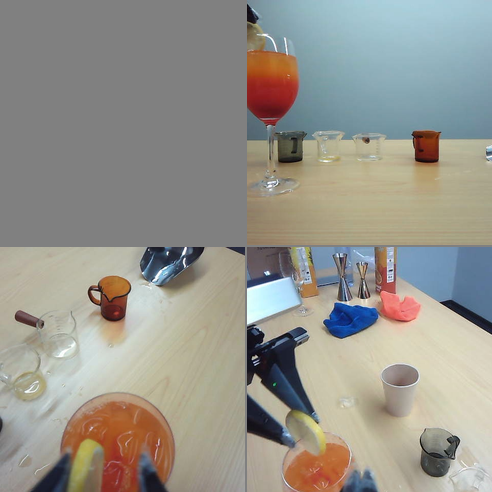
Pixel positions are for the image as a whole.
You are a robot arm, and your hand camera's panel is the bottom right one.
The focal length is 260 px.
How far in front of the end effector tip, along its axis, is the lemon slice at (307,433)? About 12.0 centimeters.
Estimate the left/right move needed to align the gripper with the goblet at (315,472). Left 6.4 centimeters.
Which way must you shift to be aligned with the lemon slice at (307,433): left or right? Left.
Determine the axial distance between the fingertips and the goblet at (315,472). About 10.7 centimeters.
